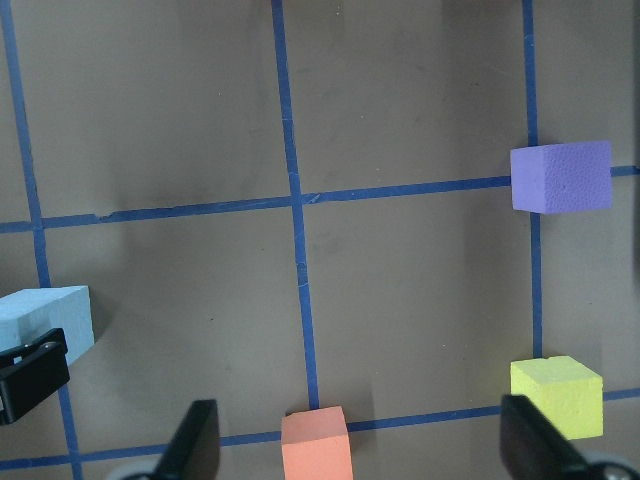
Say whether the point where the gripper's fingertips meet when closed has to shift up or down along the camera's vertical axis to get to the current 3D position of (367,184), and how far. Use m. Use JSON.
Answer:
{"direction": "up", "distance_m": 0.112}

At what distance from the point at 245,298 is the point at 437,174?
225 millimetres

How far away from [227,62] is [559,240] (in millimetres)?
370

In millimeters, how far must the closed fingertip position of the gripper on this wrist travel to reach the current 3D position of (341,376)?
326

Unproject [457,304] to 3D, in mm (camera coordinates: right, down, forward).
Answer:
(138, 66, 474)

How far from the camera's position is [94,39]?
421 mm

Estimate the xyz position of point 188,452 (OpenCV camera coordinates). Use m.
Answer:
(-0.033, 0.053, 0.116)

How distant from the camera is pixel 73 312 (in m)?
0.416

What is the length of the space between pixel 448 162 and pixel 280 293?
209mm

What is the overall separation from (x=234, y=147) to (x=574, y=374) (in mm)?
388

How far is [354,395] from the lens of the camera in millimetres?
479

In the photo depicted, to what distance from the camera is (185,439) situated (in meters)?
0.120

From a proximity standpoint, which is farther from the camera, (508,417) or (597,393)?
(597,393)

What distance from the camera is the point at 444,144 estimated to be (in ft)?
1.486

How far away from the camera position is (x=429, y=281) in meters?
0.469

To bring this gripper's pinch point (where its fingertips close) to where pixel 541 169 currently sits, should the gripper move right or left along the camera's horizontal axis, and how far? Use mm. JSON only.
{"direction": "right", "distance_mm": 178}

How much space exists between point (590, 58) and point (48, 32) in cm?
51.0

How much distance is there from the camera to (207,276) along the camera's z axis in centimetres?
45.4

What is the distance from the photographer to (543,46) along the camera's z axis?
44.7 centimetres

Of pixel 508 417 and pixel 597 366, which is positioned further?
pixel 597 366

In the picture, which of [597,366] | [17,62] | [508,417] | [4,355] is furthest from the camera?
[597,366]

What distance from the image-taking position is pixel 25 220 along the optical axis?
437 mm

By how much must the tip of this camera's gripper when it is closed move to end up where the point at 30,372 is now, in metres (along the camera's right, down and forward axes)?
(-0.190, 0.023, 0.122)

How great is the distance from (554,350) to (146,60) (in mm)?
496

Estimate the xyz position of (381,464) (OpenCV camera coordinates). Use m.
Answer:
(0.063, 0.236, 0.489)

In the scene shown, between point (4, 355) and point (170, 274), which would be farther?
point (170, 274)

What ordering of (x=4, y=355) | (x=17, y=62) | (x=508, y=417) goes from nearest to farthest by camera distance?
(x=508, y=417) < (x=4, y=355) < (x=17, y=62)
